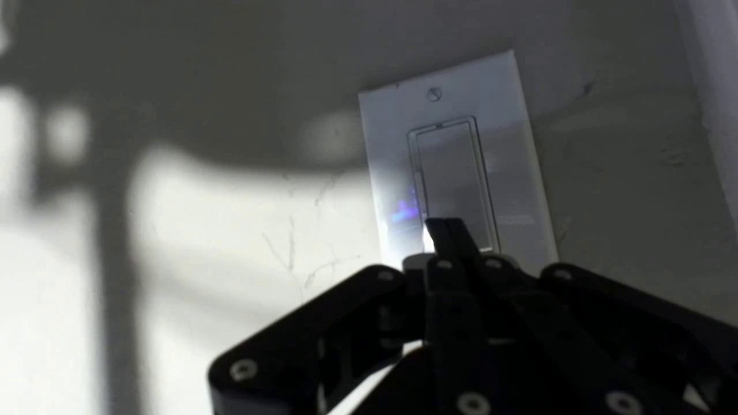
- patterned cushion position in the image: Not visible.
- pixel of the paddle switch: x=452, y=173
